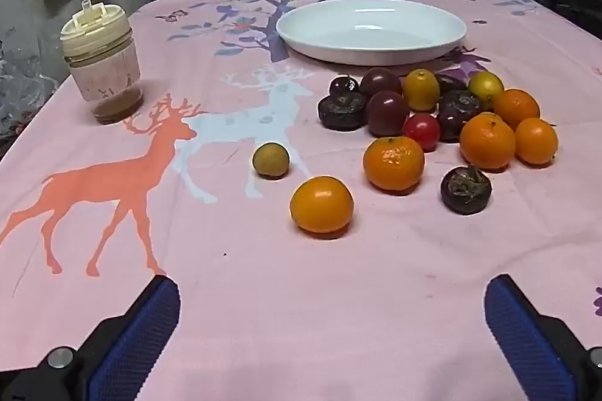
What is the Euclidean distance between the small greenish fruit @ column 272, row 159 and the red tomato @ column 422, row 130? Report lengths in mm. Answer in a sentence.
The small greenish fruit @ column 272, row 159 and the red tomato @ column 422, row 130 are 119 mm apart.
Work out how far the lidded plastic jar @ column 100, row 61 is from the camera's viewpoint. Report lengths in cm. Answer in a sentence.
From where the picture was taken, the lidded plastic jar @ column 100, row 61 is about 31.9 cm away.
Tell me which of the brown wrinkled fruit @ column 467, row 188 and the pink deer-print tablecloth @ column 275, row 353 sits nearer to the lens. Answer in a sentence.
Between the brown wrinkled fruit @ column 467, row 188 and the pink deer-print tablecloth @ column 275, row 353, the one closer to the camera is the pink deer-print tablecloth.
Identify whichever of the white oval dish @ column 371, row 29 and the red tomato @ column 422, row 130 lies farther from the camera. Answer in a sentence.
From the camera's viewpoint, the farther of the white oval dish @ column 371, row 29 and the red tomato @ column 422, row 130 is the white oval dish.
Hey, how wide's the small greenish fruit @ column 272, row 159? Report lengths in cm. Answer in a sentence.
The small greenish fruit @ column 272, row 159 has a width of 2.9 cm.
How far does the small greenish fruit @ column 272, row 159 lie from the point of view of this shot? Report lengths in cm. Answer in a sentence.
The small greenish fruit @ column 272, row 159 appears at a camera distance of 27.4 cm.
